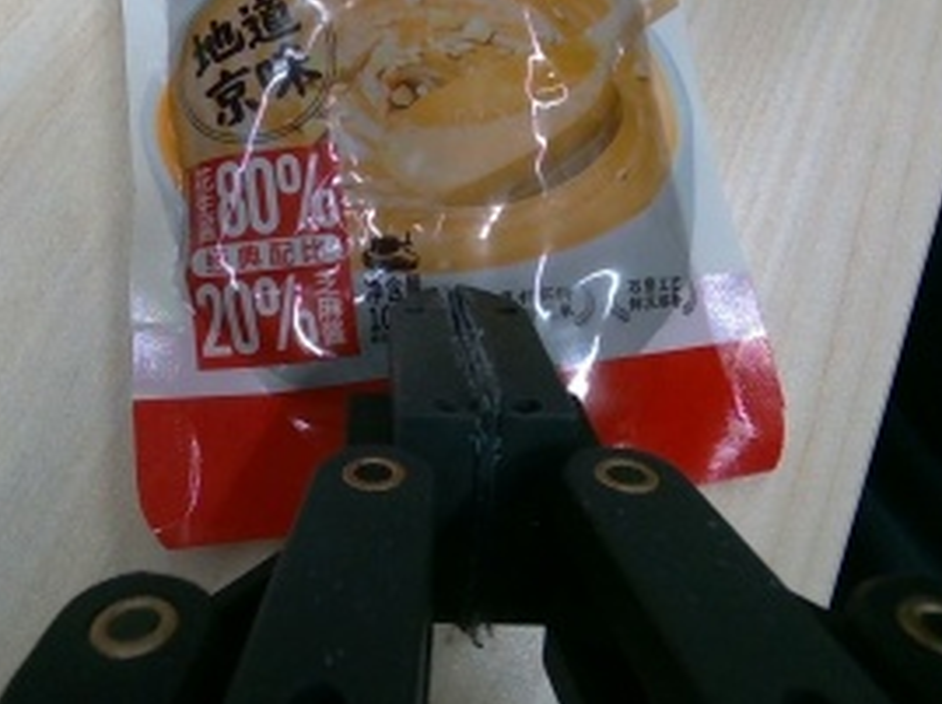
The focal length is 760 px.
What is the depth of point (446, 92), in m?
0.111
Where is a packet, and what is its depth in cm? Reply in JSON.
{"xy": [418, 124], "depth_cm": 11.1}
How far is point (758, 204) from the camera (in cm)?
12.8
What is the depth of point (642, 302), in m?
0.116
